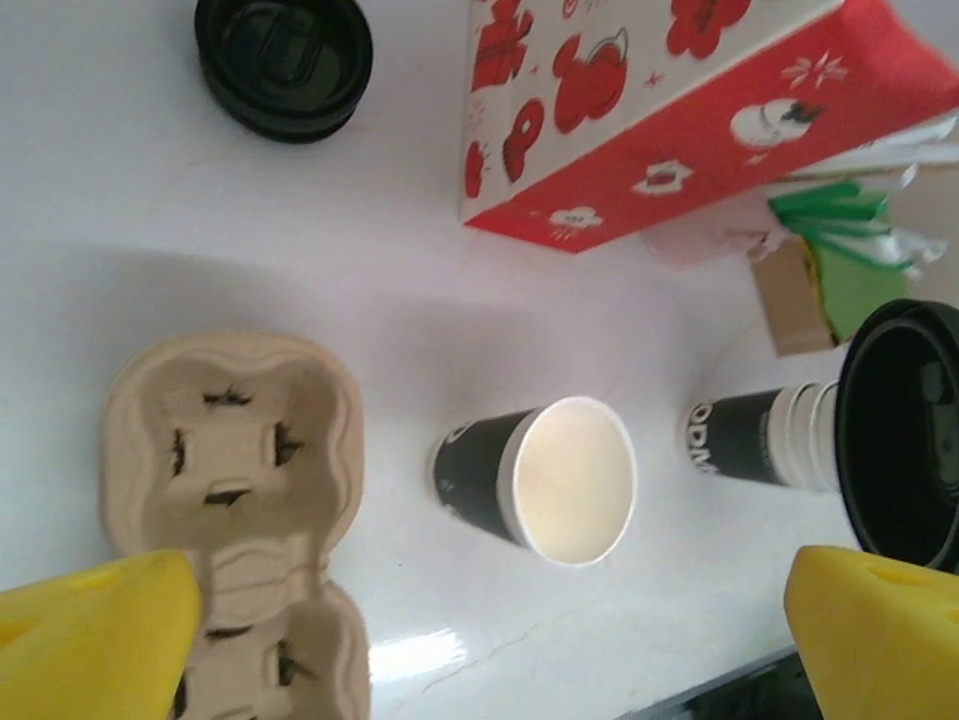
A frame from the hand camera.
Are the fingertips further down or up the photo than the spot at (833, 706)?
In the photo, the fingertips appear further up.

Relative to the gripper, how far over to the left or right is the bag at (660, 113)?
Should be 3.2 in to the right.

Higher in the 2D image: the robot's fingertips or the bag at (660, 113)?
The bag at (660, 113) is higher in the 2D image.

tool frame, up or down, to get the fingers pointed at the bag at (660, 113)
It's up.

